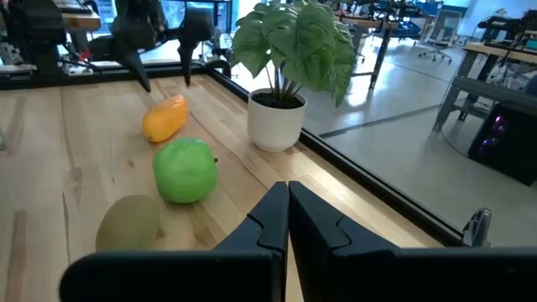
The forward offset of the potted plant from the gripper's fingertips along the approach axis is 0.249 m.
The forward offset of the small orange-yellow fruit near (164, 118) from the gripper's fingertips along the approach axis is 0.331 m.
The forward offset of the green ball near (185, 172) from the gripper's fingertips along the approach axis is 0.174 m.
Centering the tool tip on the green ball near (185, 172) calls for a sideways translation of 0.099 m to the left.
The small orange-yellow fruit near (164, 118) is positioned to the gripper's left.
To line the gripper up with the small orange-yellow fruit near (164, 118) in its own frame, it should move 0.175 m to the left and 0.052 m down.
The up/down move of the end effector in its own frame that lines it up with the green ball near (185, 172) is 0.072 m down.
